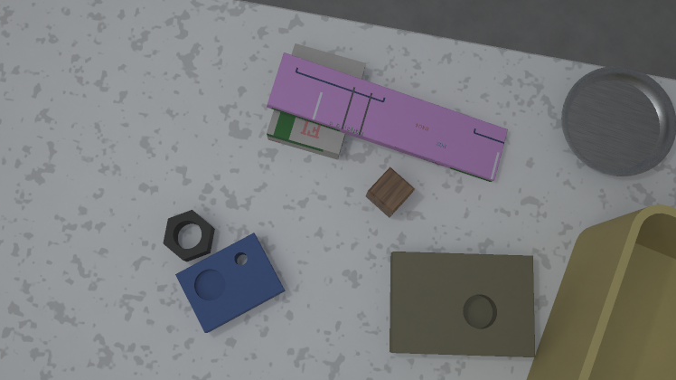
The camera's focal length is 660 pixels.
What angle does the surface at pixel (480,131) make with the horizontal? Approximately 9°.
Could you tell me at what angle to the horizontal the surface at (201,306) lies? Approximately 0°.
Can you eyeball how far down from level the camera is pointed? Approximately 78°.
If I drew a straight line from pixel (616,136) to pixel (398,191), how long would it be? Approximately 17.7 cm.
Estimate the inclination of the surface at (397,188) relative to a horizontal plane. Approximately 0°.
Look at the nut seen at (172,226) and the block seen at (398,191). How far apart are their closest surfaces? Approximately 11.5 cm.
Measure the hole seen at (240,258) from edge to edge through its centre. Approximately 0.9 cm.
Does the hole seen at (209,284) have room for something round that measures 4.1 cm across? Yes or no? No.
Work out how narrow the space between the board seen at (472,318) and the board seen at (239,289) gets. Approximately 7.7 cm.
